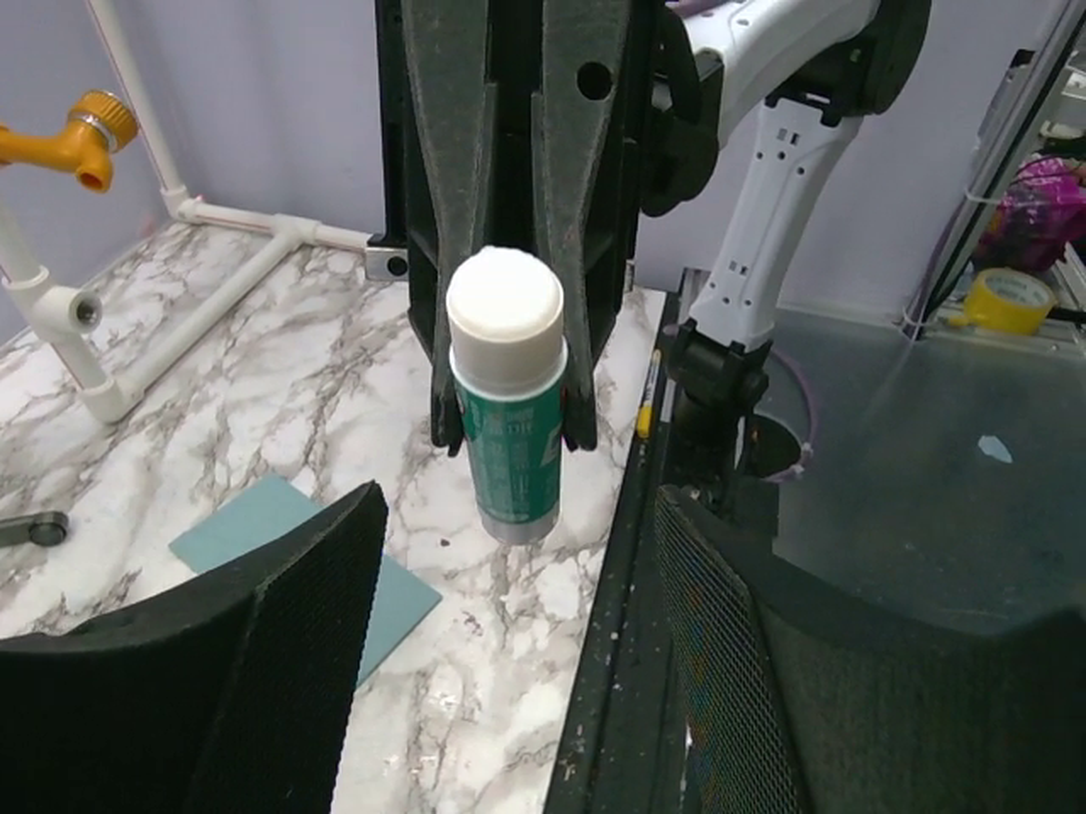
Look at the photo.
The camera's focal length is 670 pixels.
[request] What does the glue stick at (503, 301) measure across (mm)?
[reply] About 17 millimeters across.
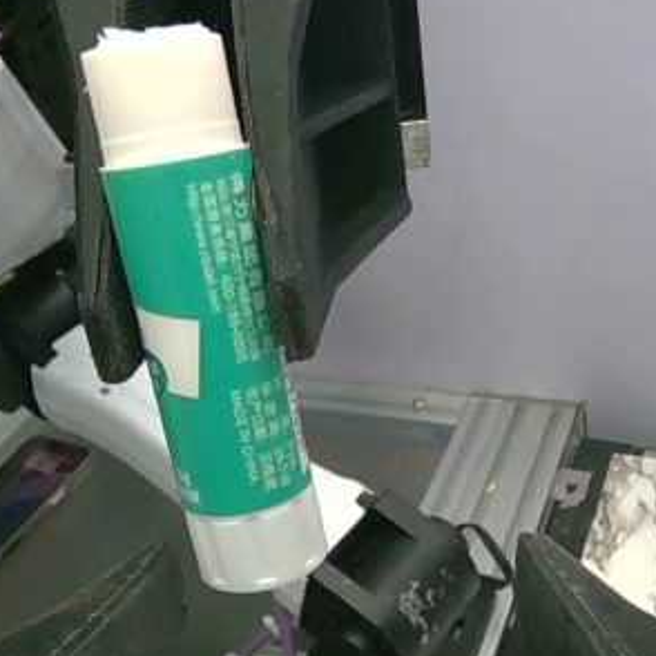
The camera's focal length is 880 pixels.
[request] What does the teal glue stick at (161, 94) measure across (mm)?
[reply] About 16 millimeters across.
